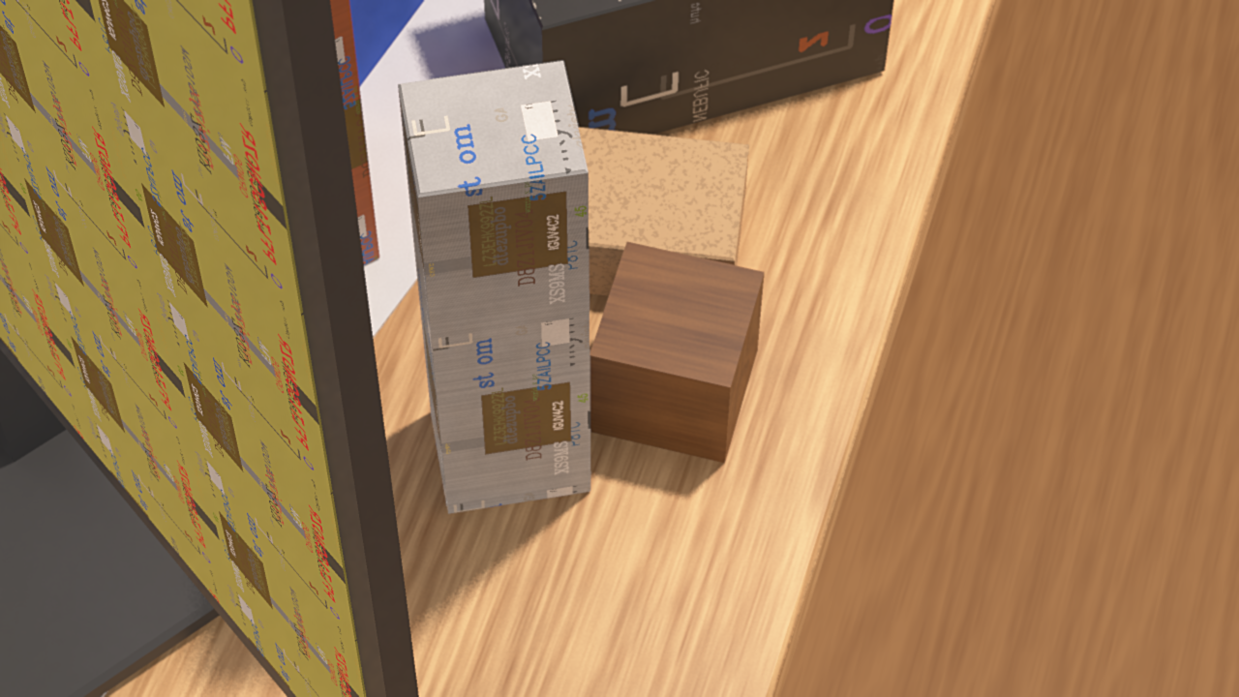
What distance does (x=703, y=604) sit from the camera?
849mm

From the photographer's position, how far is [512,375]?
0.81 metres

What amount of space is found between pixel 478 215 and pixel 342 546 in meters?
0.21

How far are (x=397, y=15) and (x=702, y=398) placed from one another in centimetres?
20.7

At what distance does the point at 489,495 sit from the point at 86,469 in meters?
0.13

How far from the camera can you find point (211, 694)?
2.725 ft

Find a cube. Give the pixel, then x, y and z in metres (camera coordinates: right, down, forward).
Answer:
(675, 351), at (0.017, 0.001, 0.847)

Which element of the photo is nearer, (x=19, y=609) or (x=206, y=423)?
(x=206, y=423)

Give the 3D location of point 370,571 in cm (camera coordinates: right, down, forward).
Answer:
(-4.9, 4.4, 53.2)

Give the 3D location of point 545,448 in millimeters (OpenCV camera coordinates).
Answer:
(-23, 31, 843)

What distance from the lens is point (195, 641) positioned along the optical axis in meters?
0.84

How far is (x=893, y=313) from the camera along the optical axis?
91.2 cm

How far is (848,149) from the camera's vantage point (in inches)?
37.34

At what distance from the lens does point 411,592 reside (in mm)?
850

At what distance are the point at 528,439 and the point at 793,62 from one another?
0.19 m

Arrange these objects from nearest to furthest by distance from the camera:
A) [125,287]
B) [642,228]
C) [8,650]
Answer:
[125,287] < [8,650] < [642,228]

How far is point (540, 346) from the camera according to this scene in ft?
2.61

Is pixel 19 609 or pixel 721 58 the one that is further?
pixel 721 58
